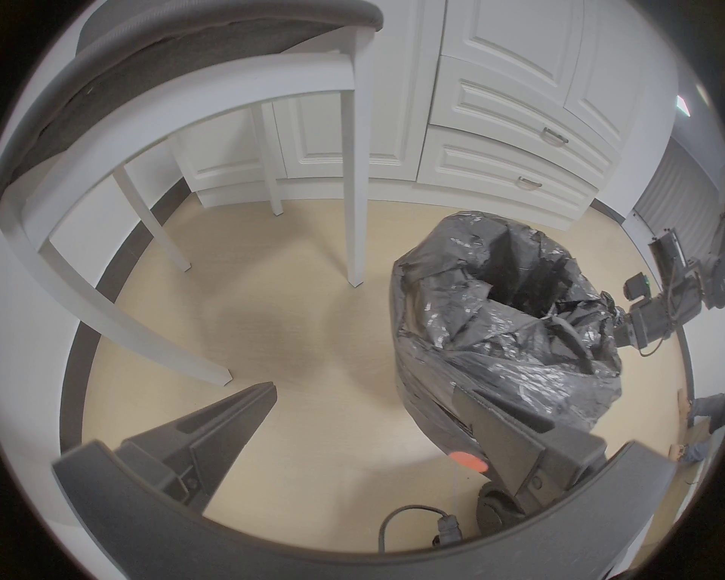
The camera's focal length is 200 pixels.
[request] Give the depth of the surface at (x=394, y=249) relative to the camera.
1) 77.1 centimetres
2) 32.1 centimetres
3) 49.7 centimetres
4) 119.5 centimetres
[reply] 3
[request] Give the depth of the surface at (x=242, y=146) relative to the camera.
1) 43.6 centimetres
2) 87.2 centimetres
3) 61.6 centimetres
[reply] 1
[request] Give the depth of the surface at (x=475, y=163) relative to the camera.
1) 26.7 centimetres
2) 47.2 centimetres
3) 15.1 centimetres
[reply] 2
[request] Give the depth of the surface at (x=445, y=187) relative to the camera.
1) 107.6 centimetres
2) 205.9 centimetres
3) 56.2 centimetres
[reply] 3
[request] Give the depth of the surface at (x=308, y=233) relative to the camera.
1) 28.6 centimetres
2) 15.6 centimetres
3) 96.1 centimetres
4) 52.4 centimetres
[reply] 4
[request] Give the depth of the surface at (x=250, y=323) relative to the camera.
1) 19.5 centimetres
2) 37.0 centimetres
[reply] 2
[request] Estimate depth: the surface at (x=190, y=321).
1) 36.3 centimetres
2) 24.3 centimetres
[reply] 1
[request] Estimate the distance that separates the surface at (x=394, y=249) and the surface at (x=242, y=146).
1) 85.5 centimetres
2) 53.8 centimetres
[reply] 2
